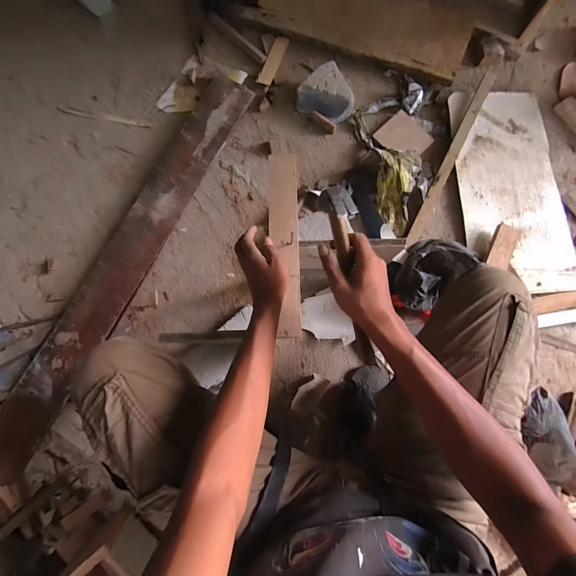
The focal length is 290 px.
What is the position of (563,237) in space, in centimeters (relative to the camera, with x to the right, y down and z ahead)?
(70.4, -12.9, 74.8)

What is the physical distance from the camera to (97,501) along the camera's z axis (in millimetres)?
639

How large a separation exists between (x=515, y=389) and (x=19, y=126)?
1.296 metres

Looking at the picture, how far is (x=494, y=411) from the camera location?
395 mm

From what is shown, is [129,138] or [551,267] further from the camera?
[129,138]

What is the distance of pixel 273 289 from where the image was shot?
1.472 ft

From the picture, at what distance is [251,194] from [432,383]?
626 mm

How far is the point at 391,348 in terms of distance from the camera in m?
0.358

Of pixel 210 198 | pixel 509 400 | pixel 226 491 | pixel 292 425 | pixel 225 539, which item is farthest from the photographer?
pixel 210 198

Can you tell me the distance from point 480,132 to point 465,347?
0.657m

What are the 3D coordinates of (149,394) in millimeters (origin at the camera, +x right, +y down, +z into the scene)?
(-201, 154, 423)

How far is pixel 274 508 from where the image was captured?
39.2cm

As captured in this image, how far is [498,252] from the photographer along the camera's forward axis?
2.294 feet

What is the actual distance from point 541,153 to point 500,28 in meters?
0.387

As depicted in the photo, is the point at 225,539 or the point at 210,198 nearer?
the point at 225,539

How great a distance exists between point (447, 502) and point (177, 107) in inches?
41.07

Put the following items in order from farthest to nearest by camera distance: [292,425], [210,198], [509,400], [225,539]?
1. [210,198]
2. [292,425]
3. [509,400]
4. [225,539]

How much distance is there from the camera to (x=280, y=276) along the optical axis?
458 millimetres

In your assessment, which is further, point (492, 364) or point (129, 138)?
point (129, 138)

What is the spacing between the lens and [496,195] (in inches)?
29.79

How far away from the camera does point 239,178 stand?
78.2 cm

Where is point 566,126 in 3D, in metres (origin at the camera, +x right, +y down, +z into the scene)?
(0.757, -0.441, 0.796)

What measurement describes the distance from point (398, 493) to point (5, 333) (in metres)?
0.911
